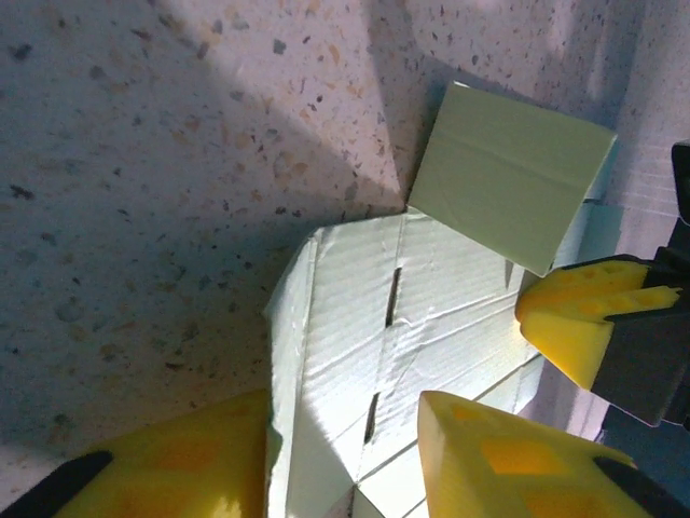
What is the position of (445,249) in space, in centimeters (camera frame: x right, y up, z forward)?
(3.6, 0.3, 14.8)

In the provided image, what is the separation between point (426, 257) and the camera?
5.54 inches

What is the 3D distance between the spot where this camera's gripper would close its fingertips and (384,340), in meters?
0.046

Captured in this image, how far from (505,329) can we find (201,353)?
0.171 metres

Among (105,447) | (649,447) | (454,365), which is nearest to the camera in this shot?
(105,447)

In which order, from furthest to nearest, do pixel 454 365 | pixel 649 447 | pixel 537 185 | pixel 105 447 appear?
pixel 649 447 → pixel 454 365 → pixel 537 185 → pixel 105 447

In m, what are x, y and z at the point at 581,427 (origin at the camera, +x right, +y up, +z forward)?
(0.295, -0.211, 0.518)

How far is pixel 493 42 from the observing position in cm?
13.4

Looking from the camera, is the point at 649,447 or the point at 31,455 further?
the point at 649,447

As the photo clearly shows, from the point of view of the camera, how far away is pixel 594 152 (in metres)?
0.097

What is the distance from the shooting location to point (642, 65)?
0.827 feet

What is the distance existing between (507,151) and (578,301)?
0.119 meters

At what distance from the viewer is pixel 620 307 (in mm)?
182

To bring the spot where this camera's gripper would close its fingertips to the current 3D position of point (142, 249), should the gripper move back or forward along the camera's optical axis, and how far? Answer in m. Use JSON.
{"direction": "back", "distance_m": 0.017}

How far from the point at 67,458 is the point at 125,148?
58 millimetres

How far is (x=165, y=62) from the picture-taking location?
0.069 metres

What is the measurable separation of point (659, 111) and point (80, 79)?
38.7 cm

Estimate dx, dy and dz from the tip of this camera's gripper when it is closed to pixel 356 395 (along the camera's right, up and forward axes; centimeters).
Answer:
(0.2, -1.0, 4.2)

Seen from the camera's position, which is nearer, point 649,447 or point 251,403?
point 251,403

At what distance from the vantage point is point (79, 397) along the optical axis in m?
0.075

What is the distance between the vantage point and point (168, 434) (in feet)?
0.230

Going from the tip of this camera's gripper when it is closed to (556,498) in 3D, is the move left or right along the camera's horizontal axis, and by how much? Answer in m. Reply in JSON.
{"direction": "right", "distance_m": 0.027}

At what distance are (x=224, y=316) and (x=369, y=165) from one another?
5.3 centimetres

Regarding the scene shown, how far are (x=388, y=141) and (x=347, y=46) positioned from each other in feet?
0.090

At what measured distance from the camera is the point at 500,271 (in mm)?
190

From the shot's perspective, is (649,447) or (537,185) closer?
(537,185)

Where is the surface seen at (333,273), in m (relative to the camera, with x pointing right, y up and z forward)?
(-0.003, -0.004, 0.111)
